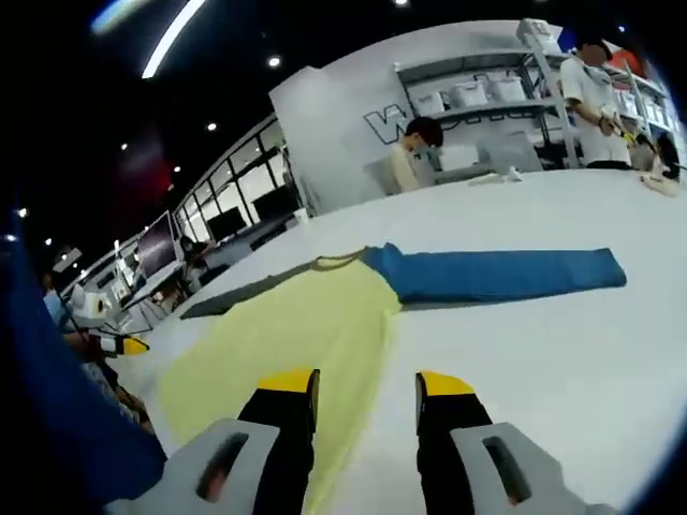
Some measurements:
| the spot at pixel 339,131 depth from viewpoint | 246.3 cm |
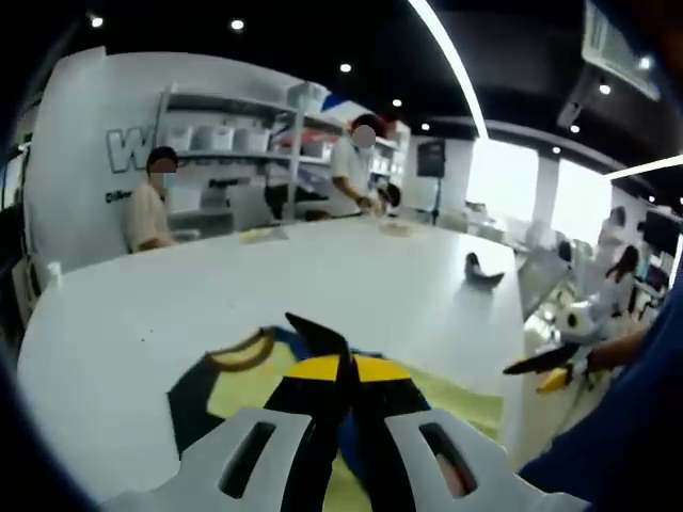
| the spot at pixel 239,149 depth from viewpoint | 194.8 cm |
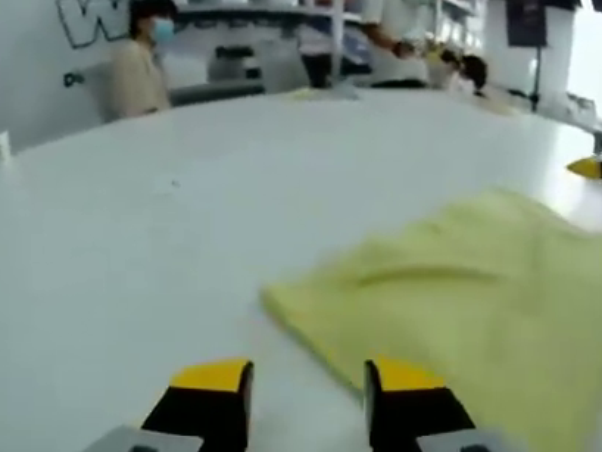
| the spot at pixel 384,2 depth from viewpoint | 132.2 cm |
